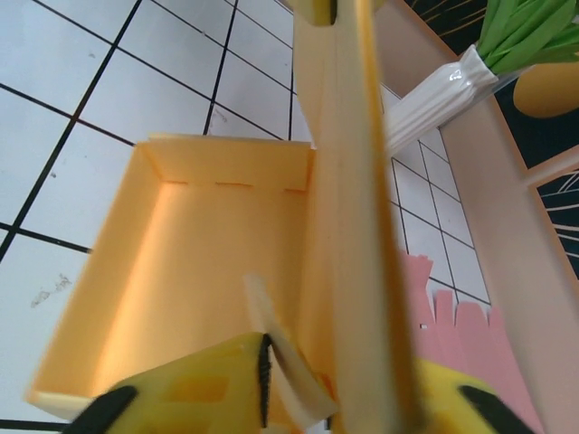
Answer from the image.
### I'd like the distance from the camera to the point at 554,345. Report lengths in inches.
19.8 inches

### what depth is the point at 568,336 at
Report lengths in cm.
49.5 centimetres

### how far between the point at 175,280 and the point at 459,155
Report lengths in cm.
71.2 centimetres

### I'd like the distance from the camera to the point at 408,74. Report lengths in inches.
29.5 inches

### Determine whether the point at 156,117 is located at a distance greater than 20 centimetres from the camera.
yes

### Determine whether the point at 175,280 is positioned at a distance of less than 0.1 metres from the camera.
no

